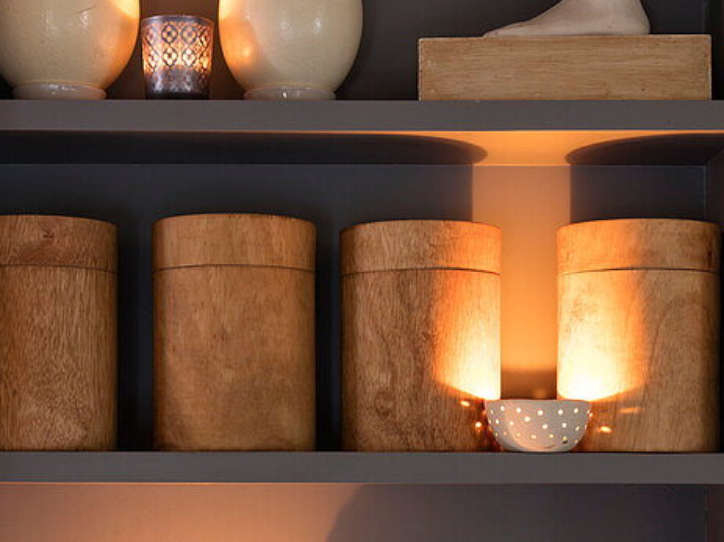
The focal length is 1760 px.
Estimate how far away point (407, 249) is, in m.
1.429
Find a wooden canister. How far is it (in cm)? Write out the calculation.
Pixel: (35, 333)
Opposite edges: (35, 216), (38, 447)
Size in pixels = √((38 − 35)² + (447 − 216)²) = 231 px
Actual size ≈ 18.7 cm
Depth = focal length × actual size ÷ size in pixels = 1760 × 18.7 ÷ 231 = 142.5 cm
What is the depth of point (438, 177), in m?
1.544
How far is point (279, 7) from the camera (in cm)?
143.0
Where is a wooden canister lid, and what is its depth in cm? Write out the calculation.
Pixel: (233, 241)
Opposite edges: (152, 241), (315, 242)
Size in pixels = √((315 − 152)² + (242 − 241)²) = 163 px
Actual size ≈ 13.1 cm
Depth = focal length × actual size ÷ size in pixels = 1760 × 13.1 ÷ 163 = 141.4 cm
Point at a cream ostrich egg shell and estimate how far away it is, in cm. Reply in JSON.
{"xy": [60, 7], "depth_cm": 142.8}
